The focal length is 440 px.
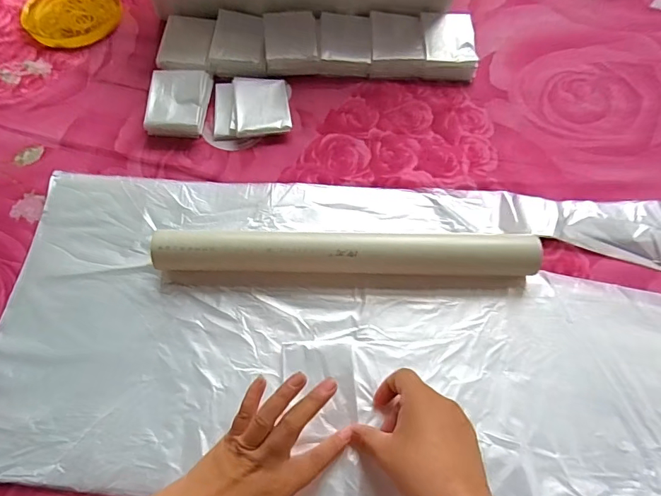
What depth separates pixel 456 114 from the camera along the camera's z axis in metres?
0.54

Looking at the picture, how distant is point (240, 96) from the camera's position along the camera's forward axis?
20.46 inches

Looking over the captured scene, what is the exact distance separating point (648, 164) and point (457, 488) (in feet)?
1.37

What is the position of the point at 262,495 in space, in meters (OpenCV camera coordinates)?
(-0.050, 0.180, 0.309)

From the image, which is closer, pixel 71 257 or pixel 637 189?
pixel 71 257

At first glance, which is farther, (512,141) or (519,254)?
(512,141)

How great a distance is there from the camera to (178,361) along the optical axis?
1.271ft

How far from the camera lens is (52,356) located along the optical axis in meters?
0.38

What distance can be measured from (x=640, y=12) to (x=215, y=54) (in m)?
0.55

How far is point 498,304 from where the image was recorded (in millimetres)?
425

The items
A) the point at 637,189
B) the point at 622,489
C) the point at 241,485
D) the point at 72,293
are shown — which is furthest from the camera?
the point at 637,189

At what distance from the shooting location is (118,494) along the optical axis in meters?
0.34

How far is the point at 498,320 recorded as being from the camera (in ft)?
1.37

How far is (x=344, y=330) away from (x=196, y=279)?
6.16 inches

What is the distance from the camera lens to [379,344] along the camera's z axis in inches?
15.96

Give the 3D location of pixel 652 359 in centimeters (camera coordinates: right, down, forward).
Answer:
(27.5, 9.6, 40.4)

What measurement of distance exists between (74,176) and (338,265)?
1.041 ft

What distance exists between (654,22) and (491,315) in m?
0.47

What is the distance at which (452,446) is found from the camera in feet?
0.99

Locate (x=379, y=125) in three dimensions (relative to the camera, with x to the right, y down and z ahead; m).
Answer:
(0.055, -0.142, 0.526)

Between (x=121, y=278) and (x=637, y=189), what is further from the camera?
(x=637, y=189)

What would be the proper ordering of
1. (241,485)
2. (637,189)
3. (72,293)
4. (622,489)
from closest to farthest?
(241,485), (622,489), (72,293), (637,189)

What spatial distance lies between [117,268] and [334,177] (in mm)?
249
